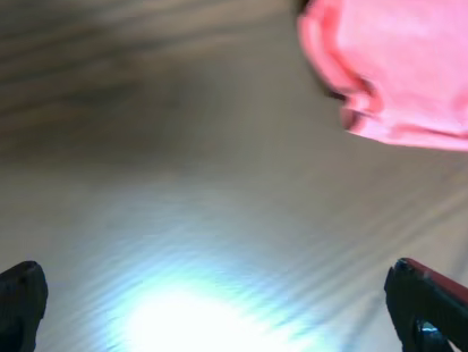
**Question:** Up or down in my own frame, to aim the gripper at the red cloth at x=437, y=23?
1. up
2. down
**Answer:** 1. up

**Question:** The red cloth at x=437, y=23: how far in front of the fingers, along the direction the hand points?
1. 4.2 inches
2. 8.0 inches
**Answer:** 2. 8.0 inches

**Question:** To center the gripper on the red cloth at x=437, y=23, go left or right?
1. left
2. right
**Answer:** 2. right

